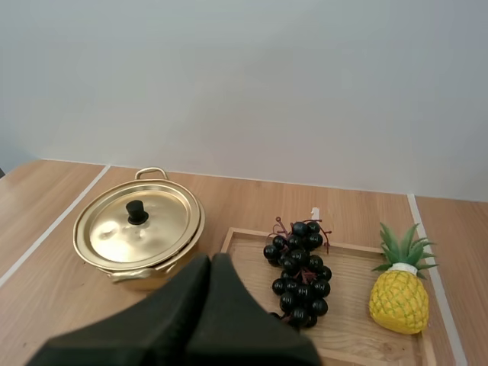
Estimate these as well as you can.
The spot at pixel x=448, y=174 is 2 inches above the table.
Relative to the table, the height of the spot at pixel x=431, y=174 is 2 inches.
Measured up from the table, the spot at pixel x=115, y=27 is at 11 inches.
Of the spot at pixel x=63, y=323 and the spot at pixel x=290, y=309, the spot at pixel x=290, y=309 is higher.
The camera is 14 inches above the table.
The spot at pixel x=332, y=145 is 4 inches above the table.
